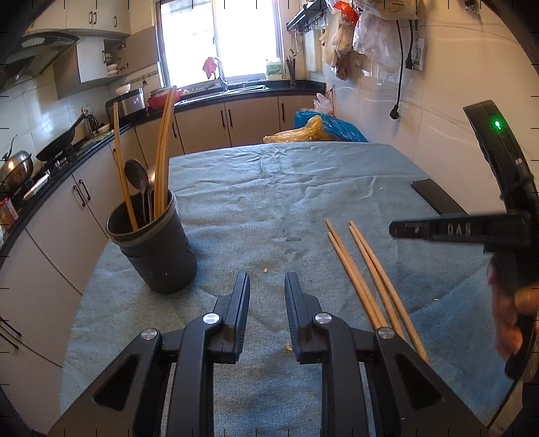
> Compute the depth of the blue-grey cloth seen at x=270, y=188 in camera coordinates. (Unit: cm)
36.9
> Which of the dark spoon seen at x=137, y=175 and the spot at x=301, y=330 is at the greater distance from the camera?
dark spoon seen at x=137, y=175
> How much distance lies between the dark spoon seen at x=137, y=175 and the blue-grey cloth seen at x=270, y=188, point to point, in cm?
23.1
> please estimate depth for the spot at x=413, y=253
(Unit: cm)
23.7
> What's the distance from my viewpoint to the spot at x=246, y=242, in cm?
27.5
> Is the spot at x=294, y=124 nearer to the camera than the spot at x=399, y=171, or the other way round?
spot at x=399, y=171
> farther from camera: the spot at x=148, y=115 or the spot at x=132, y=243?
spot at x=148, y=115
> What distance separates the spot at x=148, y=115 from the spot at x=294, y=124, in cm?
108.6
